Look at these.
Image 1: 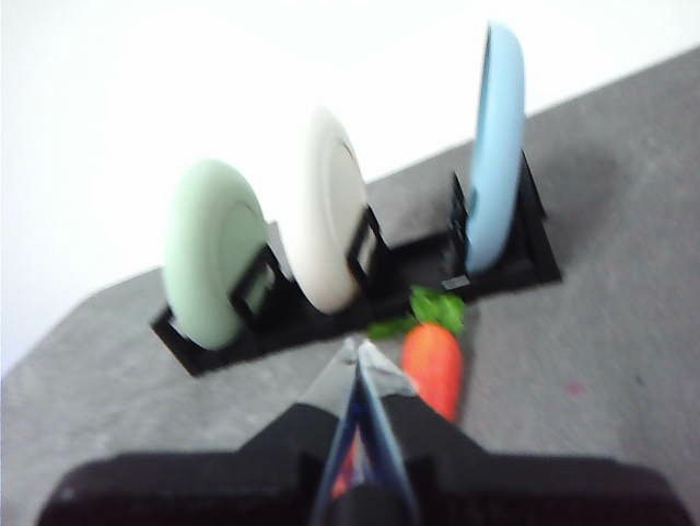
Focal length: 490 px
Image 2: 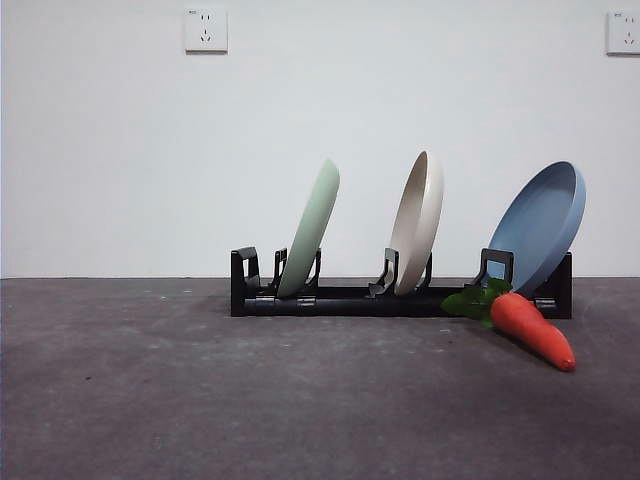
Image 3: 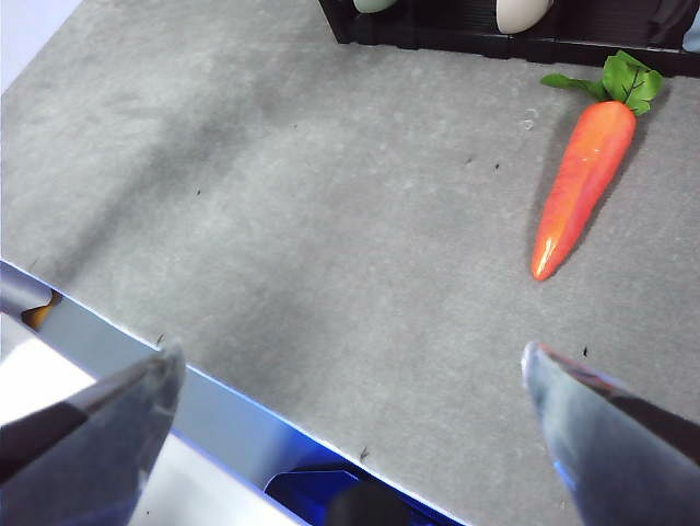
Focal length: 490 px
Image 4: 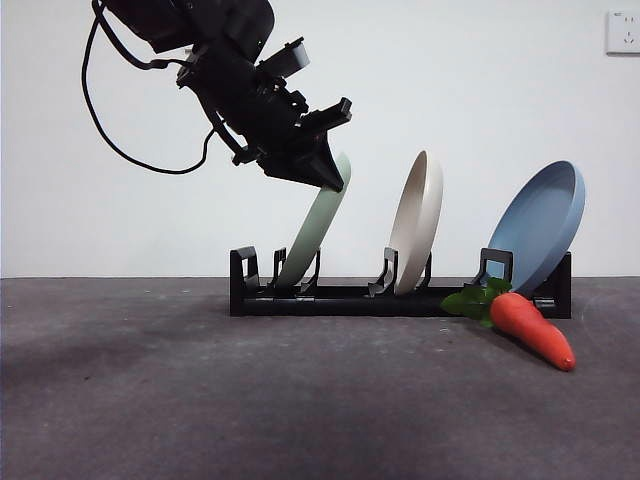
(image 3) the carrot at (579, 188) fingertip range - 11 inches
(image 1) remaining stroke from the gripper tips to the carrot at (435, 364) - 7 inches
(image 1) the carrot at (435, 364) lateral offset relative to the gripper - 2 inches to the right
